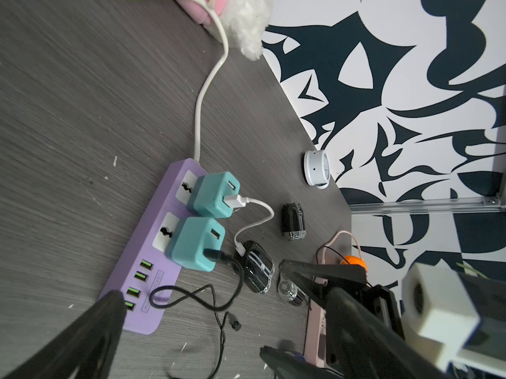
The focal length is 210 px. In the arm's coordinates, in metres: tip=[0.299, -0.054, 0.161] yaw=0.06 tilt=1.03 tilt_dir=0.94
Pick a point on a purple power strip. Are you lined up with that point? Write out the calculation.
Purple power strip: pixel (166, 209)
Spot straight below the gripper: (105, 272)
Offset right in the image ≈ 0.038 m
Offset up in the image ≈ 0.054 m
Image right, in the arm's axes = (cos(yaw), sin(yaw)) = (cos(0.06), sin(0.06)) = (0.998, 0.060)
Image up, in the arm's axes = (-sin(yaw), cos(yaw)) = (-0.060, 0.998)
Move = offset right · image right + offset up · image up = 0.038 · (0.998, 0.060) + 0.054 · (-0.060, 0.998) = (0.035, 0.056) m
Target = tip + move = (0.299, -0.054) + (0.035, 0.056) = (0.334, 0.002) m
Distance to move = √(0.035² + 0.056²) = 0.066 m
Lined up (within 0.02 m)? 0.066 ≥ 0.02, so no
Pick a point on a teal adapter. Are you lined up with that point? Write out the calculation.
Teal adapter: pixel (219, 184)
Spot straight below the gripper: (105, 272)
Offset right in the image ≈ 0.070 m
Offset up in the image ≈ 0.075 m
Image right, in the arm's axes = (cos(yaw), sin(yaw)) = (cos(0.06), sin(0.06)) = (0.998, 0.060)
Image up, in the arm's axes = (-sin(yaw), cos(yaw)) = (-0.060, 0.998)
Move = offset right · image right + offset up · image up = 0.070 · (0.998, 0.060) + 0.075 · (-0.060, 0.998) = (0.065, 0.079) m
Target = tip + move = (0.299, -0.054) + (0.065, 0.079) = (0.364, 0.025) m
Distance to move = √(0.065² + 0.079²) = 0.102 m
Lined up (within 0.02 m)? 0.102 ≥ 0.02, so no
